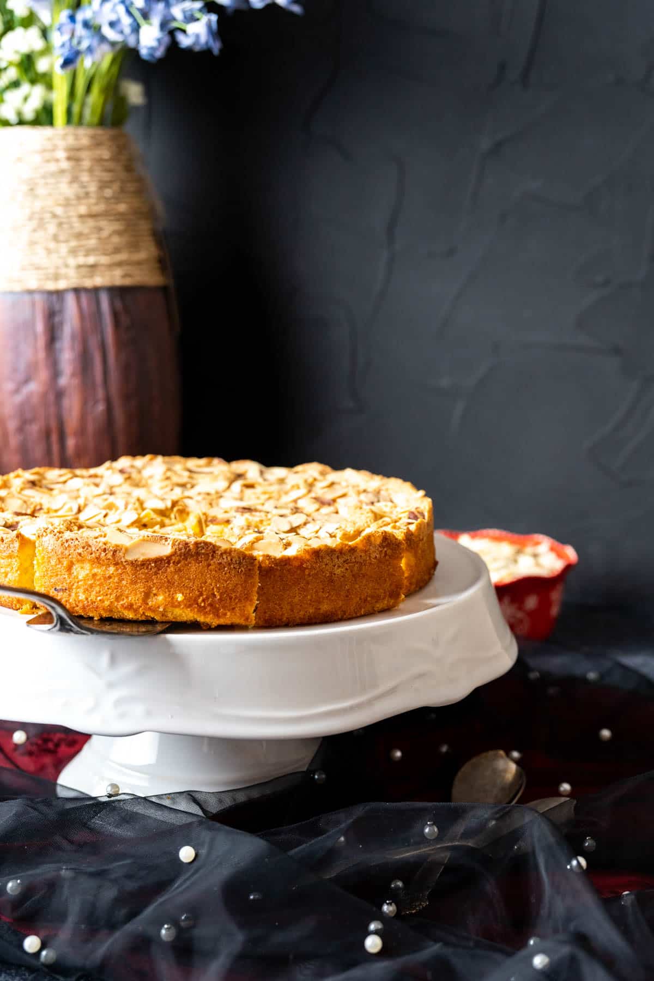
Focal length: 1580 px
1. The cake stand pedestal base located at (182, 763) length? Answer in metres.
0.135 metres
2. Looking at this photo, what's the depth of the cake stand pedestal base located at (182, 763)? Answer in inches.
32.9 inches
